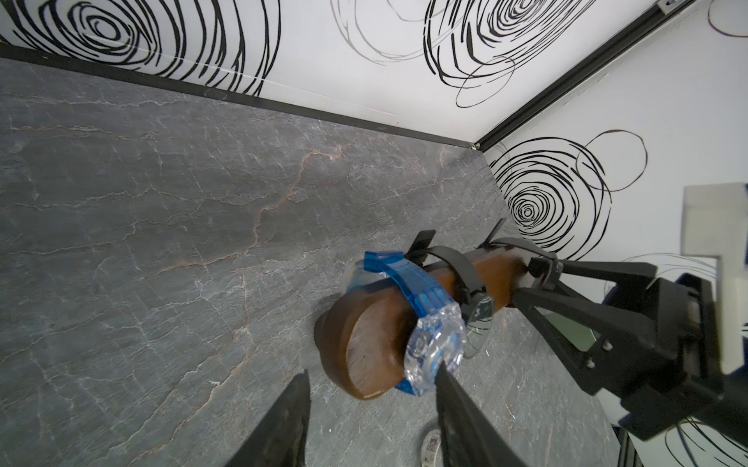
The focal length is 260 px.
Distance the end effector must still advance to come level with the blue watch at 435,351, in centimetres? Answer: 2.2 centimetres
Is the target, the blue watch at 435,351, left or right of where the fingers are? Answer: right
